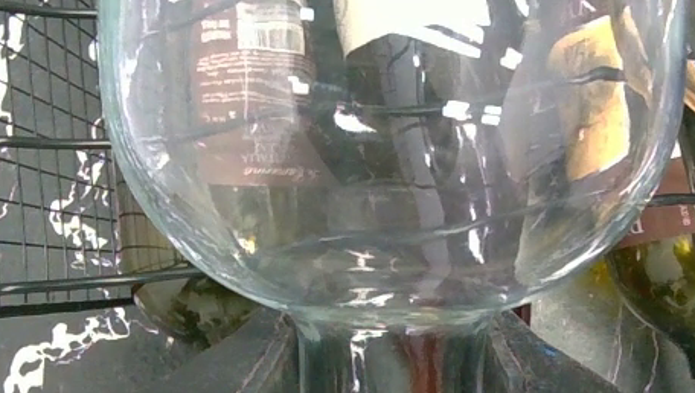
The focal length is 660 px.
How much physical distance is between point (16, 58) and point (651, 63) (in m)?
0.31

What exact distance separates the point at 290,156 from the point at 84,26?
0.920 feet

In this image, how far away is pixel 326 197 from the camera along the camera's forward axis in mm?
82

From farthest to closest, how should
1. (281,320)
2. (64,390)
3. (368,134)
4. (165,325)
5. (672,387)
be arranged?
(64,390)
(672,387)
(165,325)
(281,320)
(368,134)

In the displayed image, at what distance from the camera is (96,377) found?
0.30m

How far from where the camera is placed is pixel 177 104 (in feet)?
0.28

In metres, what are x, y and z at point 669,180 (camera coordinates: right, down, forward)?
(0.111, -0.006, 0.219)

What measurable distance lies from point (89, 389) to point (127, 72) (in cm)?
25.5

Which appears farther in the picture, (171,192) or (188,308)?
(188,308)

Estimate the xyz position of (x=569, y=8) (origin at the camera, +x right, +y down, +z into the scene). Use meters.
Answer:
(0.027, -0.023, 0.079)

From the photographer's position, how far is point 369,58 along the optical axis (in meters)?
0.08

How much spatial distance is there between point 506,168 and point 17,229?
11.46 inches

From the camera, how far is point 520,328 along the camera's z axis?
0.366 ft

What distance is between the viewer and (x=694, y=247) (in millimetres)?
222

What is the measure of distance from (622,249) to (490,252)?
172mm

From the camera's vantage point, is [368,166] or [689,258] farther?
[689,258]

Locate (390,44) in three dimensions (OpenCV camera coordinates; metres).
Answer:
(0.005, -0.017, 0.076)

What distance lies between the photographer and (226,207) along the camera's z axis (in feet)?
0.28

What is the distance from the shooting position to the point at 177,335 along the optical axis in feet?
0.81

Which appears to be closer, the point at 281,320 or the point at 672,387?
the point at 281,320

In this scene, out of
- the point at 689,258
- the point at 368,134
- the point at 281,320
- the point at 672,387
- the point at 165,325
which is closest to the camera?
the point at 368,134

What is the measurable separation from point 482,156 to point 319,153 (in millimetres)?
20

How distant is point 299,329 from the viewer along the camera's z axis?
0.11m
